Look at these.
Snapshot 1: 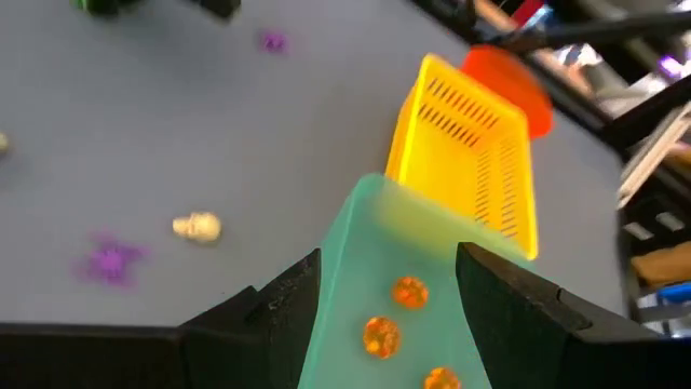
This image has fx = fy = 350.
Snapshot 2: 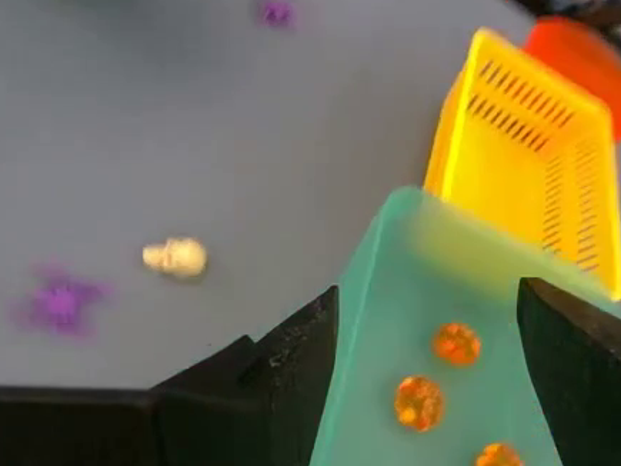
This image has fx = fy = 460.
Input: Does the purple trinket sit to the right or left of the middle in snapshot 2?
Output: left
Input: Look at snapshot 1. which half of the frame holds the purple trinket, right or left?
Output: left
